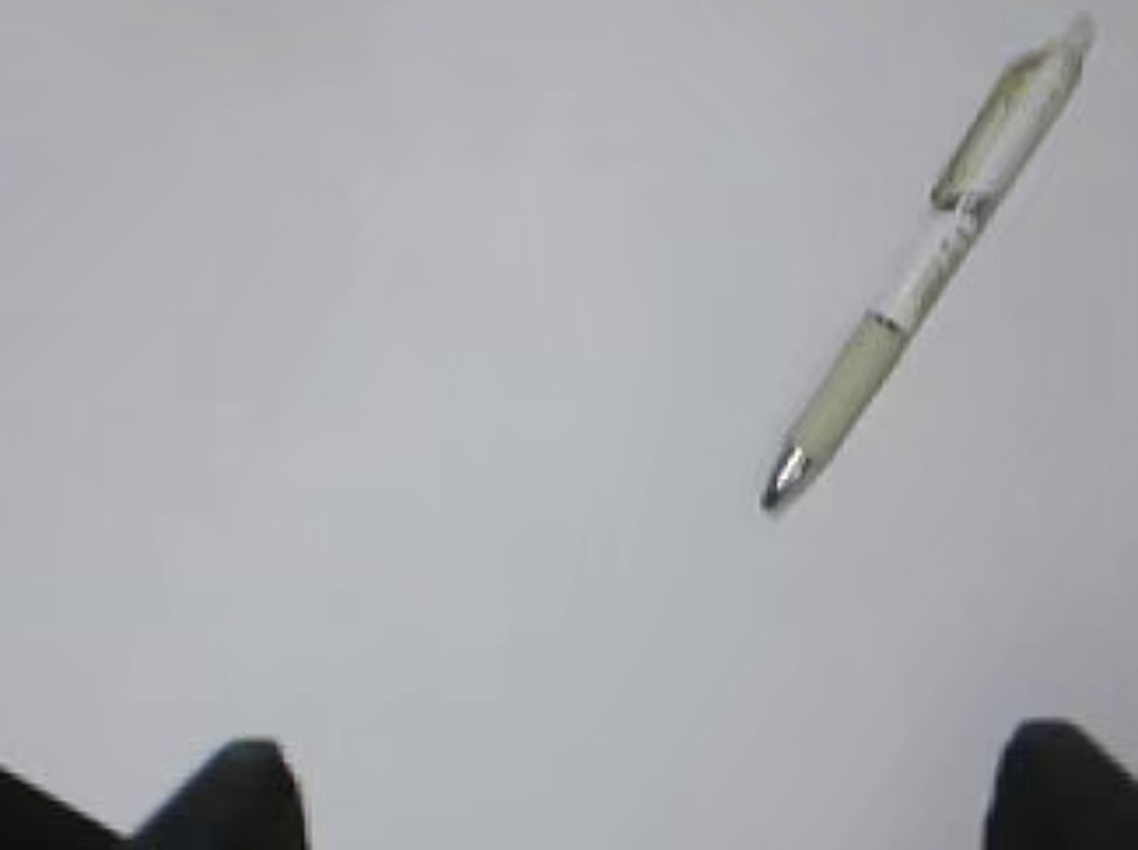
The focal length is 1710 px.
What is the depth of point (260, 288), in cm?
41.6
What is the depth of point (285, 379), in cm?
41.3
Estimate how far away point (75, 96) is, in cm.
42.1
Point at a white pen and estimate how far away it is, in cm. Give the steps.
Pixel: (936, 253)
Opposite edges: (769, 512), (1079, 17)
Span in the image = √((1079 - 769)² + (512 - 17)²) = 584 px
Actual span ≈ 14.2 cm
Depth = focal length × actual span / span in the image = 1710 × 14.2 / 584 = 41.6 cm
